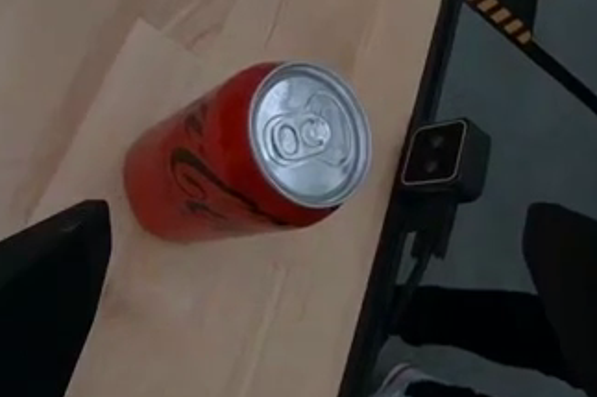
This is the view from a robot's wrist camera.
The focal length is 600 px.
From where the picture was taken, the can is about 20.6 cm away.
From the hand's current position, the can is to the left.
